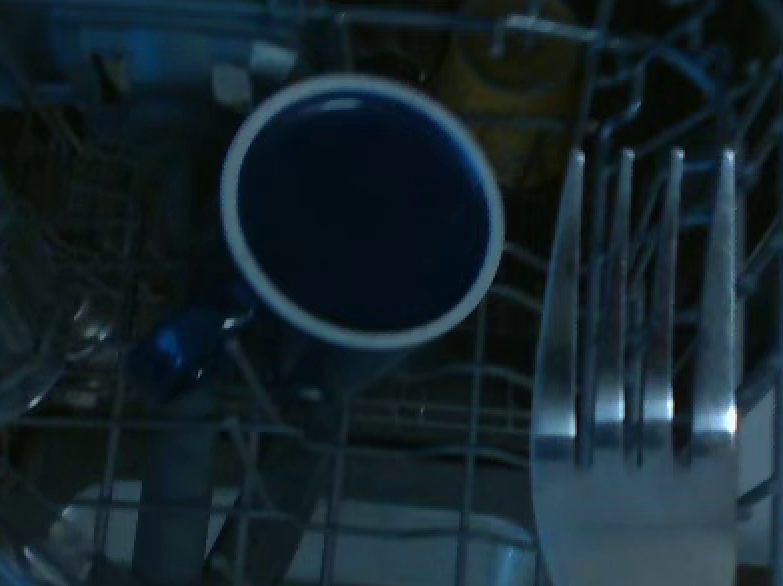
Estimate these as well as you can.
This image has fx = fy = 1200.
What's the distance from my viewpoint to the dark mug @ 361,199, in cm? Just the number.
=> 36.4
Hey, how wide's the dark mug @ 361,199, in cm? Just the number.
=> 7.3
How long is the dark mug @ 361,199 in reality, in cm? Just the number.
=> 10.5
